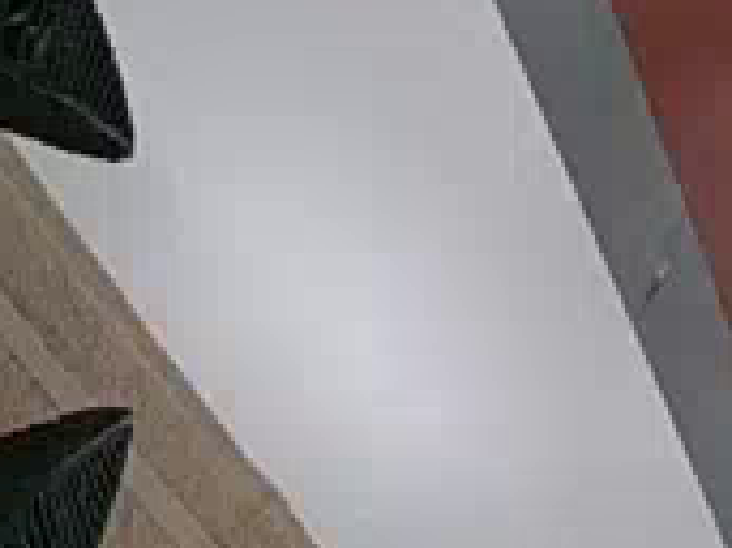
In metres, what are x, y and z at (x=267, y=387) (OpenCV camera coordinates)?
(-0.032, 0.038, 0.314)

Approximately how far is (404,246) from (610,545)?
0.207 m

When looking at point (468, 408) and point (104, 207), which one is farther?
point (468, 408)

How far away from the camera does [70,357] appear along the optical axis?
251 millimetres

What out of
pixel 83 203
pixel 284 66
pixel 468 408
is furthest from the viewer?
pixel 468 408

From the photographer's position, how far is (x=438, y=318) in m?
0.375

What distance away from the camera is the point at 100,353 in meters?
0.260

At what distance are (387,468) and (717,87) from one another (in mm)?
2492

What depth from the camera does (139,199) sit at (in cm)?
28.4

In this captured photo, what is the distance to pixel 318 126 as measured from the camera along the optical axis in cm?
33.4

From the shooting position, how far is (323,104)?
335 millimetres

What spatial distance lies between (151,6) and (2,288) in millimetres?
101

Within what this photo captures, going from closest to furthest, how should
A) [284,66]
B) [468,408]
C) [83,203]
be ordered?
[83,203] → [284,66] → [468,408]

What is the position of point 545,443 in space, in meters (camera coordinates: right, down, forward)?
(0.084, 0.078, 0.423)

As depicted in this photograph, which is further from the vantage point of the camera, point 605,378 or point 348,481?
point 605,378

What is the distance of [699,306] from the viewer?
2409mm

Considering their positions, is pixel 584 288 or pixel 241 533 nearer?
pixel 241 533

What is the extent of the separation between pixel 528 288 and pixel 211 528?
19.3cm

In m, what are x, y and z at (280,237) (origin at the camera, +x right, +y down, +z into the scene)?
(-0.028, -0.012, 0.320)

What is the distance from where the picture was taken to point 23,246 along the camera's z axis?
0.245 metres

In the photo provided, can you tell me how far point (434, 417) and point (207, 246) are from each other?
12.4 centimetres

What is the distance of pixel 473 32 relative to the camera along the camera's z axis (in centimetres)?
39.4

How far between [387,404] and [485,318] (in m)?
0.068
